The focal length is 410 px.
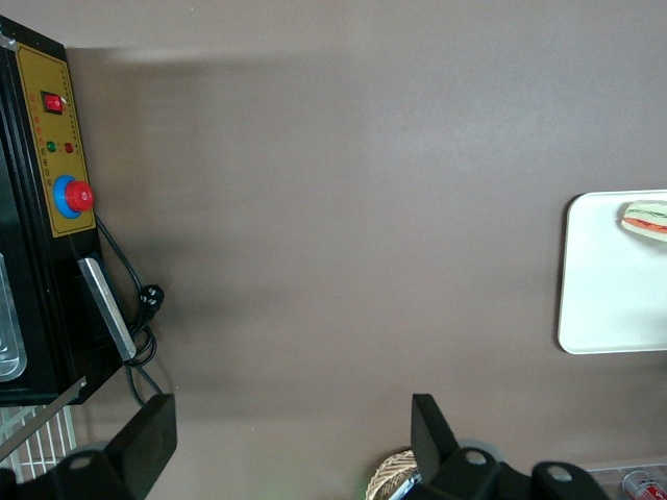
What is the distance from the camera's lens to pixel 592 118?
0.563 metres

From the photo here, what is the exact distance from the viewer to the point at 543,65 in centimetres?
54.8

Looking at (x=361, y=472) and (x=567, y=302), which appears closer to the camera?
(x=567, y=302)

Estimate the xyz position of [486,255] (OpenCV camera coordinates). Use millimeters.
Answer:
(224, 0, 604)

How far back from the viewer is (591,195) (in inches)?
22.89

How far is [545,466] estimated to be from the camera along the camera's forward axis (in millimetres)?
92

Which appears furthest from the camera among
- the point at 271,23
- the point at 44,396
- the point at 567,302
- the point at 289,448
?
the point at 289,448

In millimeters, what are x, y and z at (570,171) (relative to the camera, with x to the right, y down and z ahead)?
(336, -121, 577)

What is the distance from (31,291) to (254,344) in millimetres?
295

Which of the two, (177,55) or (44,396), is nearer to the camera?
(44,396)

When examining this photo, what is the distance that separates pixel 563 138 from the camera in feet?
1.861

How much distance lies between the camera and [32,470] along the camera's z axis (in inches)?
26.62

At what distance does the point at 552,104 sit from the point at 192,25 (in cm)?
50.2

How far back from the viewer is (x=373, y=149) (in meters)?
0.568

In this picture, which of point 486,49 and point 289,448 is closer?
point 486,49

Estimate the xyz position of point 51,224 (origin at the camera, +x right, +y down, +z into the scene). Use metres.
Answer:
(-0.332, -0.036, 0.467)

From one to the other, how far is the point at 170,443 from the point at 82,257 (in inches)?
19.23

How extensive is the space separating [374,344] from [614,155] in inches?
17.44

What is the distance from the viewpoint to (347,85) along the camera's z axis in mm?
550

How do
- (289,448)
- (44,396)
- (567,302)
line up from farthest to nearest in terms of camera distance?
(289,448)
(567,302)
(44,396)

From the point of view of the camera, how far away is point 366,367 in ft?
2.098

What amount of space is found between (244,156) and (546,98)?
42.8 cm

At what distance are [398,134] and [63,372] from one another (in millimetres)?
518
